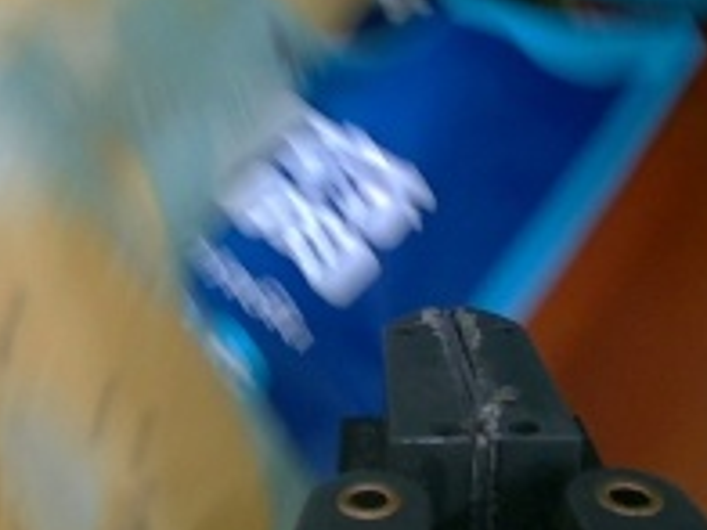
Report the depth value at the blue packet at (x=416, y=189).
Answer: It's roughly 16.1cm from the lens.
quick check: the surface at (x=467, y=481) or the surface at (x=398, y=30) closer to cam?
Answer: That's the surface at (x=467, y=481).
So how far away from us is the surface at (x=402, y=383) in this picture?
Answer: Depth: 8.9cm.
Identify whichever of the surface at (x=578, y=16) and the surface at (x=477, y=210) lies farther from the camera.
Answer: The surface at (x=578, y=16) is further away.
